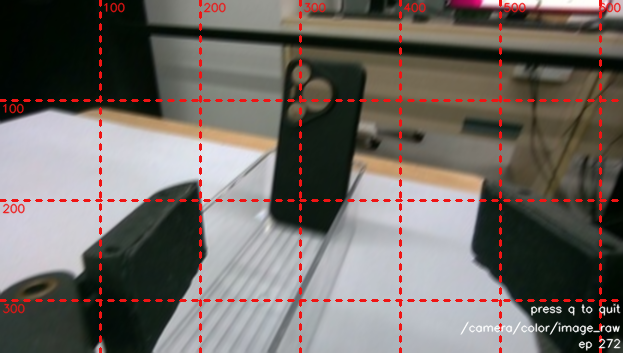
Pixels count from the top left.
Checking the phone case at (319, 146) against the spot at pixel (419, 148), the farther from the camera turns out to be the spot at pixel (419, 148).
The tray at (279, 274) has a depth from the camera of 27.9 cm.
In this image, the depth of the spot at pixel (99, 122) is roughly 59.5 cm.
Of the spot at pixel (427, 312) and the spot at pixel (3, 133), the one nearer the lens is the spot at pixel (427, 312).
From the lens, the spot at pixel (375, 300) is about 26.1 cm away.
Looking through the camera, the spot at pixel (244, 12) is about 144.7 cm away.
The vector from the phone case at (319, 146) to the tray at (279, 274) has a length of 12.1 cm.
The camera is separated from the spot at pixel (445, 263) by 29.9 cm.
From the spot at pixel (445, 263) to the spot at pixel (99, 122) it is 61.2 cm.
